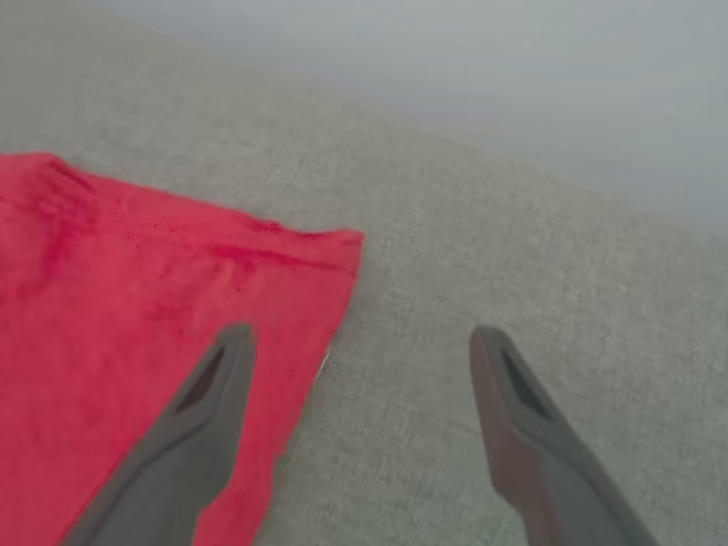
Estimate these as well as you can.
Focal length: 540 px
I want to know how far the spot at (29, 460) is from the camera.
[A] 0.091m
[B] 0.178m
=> [B]
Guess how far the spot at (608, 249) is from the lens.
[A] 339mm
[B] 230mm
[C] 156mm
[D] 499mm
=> [B]
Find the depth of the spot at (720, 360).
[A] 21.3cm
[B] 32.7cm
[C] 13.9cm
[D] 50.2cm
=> [A]
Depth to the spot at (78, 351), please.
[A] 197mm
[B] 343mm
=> [A]
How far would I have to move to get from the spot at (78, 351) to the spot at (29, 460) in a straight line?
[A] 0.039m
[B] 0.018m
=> [A]
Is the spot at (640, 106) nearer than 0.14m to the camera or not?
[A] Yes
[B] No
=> [B]
